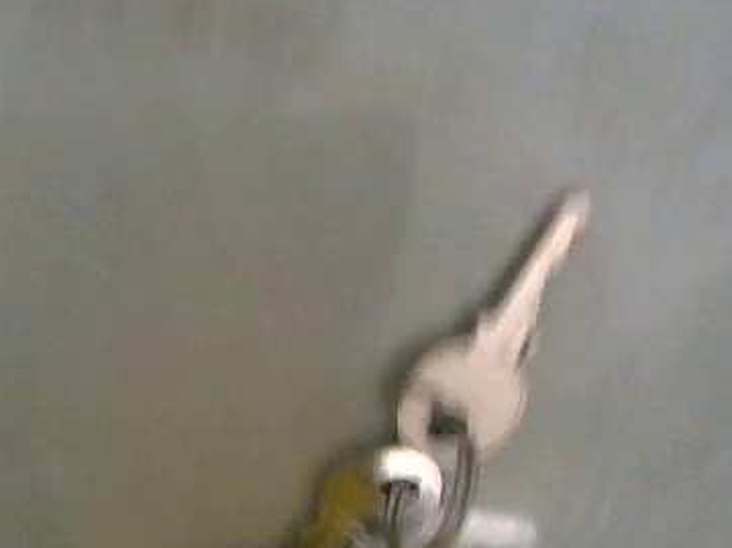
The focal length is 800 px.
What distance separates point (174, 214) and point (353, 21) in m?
0.02

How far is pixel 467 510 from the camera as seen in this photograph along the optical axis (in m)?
0.10

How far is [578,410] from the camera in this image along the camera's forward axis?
0.306ft

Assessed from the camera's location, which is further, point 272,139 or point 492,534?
point 492,534

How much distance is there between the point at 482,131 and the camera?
7.7 cm

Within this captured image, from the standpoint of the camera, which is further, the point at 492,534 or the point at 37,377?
the point at 492,534

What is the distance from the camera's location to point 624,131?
3.17 inches

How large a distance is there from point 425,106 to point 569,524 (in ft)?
0.18

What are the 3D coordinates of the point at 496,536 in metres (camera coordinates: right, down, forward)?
(0.016, 0.032, 0.099)

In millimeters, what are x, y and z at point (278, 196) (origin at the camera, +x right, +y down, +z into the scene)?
(-8, -7, 75)

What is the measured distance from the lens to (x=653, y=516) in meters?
0.10

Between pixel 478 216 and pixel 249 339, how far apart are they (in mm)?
25

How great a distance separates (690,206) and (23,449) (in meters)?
0.07

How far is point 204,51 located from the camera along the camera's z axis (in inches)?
2.68

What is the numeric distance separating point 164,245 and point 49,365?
0.02 m

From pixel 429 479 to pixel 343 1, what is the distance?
0.05 metres

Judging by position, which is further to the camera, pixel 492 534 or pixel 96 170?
pixel 492 534

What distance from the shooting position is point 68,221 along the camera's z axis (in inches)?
2.80

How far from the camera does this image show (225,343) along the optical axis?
0.08 m

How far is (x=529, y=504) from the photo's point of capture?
9.8cm

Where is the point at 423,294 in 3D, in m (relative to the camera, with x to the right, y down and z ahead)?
(0.006, 0.002, 0.083)
